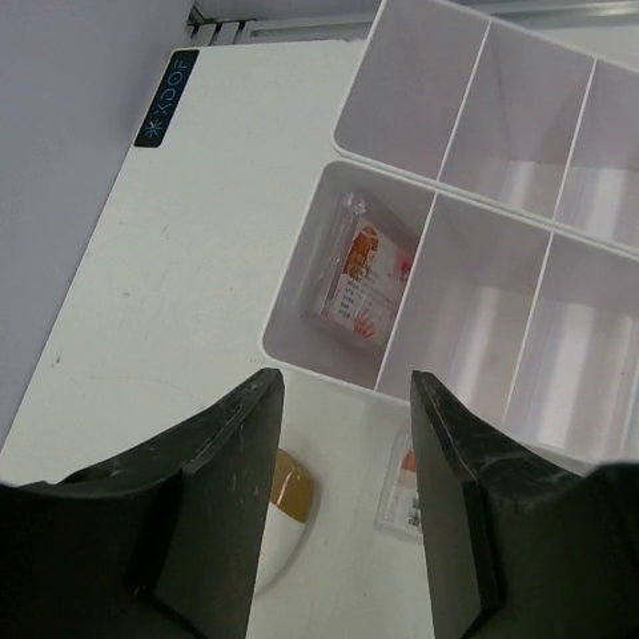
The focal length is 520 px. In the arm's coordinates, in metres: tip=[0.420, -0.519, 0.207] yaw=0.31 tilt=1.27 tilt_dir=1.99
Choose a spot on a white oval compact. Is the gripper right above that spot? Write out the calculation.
White oval compact: pixel (286, 501)
Where the gripper would land: (457, 457)
Error right in the image ~ -0.100 m
Error up in the image ~ -0.024 m
Image right, in the arm's axes = (cos(yaw), sin(yaw)) = (cos(0.31), sin(0.31)) = (0.952, 0.305)
Image up, in the arm's axes = (-sin(yaw), cos(yaw)) = (-0.305, 0.952)
Move = error right * image right + error up * image up = -0.100 * (0.952, 0.305) + (-0.024) * (-0.305, 0.952) = (-0.088, -0.053) m
Goal = tip + move = (0.420, -0.519) + (-0.088, -0.053) = (0.332, -0.572) m
Distance to move = sqrt((-0.088)**2 + (-0.053)**2) = 0.103 m
Lined up (within 0.02 m)? 0.103 >= 0.02, so no
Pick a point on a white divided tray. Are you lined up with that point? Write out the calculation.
White divided tray: pixel (297, 272)
Where the gripper would land: (457, 457)
Error right in the image ~ -0.042 m
Error up in the image ~ 0.065 m
Image right, in the arm's axes = (cos(yaw), sin(yaw)) = (cos(0.31), sin(0.31)) = (0.952, 0.305)
Image up, in the arm's axes = (-sin(yaw), cos(yaw)) = (-0.305, 0.952)
Move = error right * image right + error up * image up = -0.042 * (0.952, 0.305) + 0.065 * (-0.305, 0.952) = (-0.060, 0.049) m
Goal = tip + move = (0.420, -0.519) + (-0.060, 0.049) = (0.360, -0.470) m
Distance to move = sqrt((-0.060)**2 + 0.049**2) = 0.077 m
Lined up (within 0.02 m)? 0.077 >= 0.02, so no
